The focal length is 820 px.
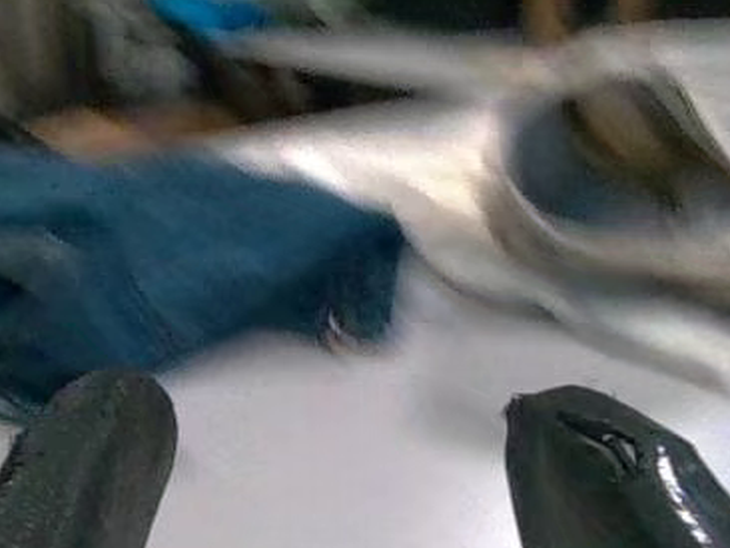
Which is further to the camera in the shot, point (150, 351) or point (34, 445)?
point (150, 351)

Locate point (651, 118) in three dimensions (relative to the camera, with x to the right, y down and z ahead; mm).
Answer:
(148, -80, 451)

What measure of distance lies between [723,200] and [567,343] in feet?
0.355

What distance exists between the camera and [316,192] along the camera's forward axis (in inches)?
18.33

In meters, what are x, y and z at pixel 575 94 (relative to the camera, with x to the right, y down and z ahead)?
(0.108, -0.092, 0.447)

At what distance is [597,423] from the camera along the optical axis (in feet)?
0.271

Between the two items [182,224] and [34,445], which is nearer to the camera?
[34,445]

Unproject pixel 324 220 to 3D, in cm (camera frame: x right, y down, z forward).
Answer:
(-2.2, -2.9, 44.6)

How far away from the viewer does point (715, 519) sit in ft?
0.226

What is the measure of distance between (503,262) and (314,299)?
118 mm

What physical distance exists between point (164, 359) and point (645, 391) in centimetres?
24.0

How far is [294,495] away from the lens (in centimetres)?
32.7

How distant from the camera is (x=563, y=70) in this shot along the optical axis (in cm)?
43.2

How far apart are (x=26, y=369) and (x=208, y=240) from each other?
13.2 cm

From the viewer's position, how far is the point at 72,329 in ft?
1.202

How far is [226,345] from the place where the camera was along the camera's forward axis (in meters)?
0.433

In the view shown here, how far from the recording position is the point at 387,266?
45.2 cm

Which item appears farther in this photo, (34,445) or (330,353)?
(330,353)

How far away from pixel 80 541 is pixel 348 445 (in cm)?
30.4

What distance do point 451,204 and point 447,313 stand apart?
11.1 cm

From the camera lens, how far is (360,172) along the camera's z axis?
65.8cm
